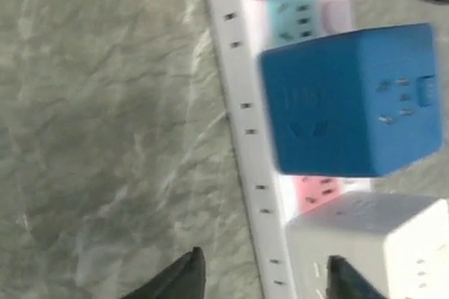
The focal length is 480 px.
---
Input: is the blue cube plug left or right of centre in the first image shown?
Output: right
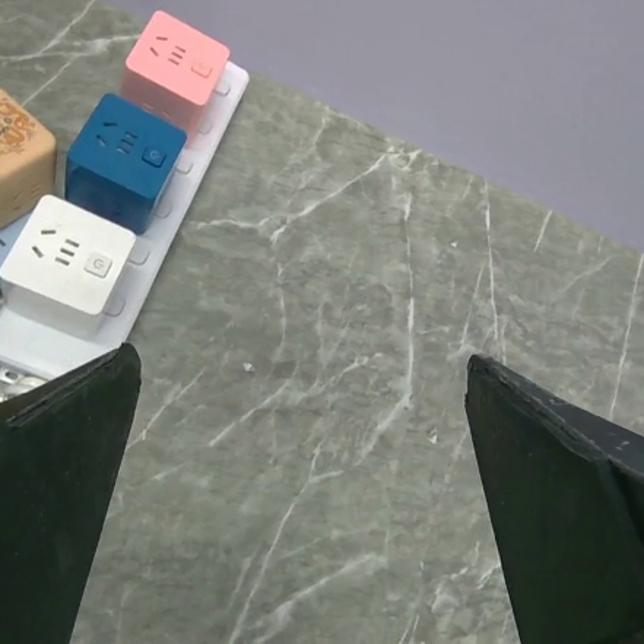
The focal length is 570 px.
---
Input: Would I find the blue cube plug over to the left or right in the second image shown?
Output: left
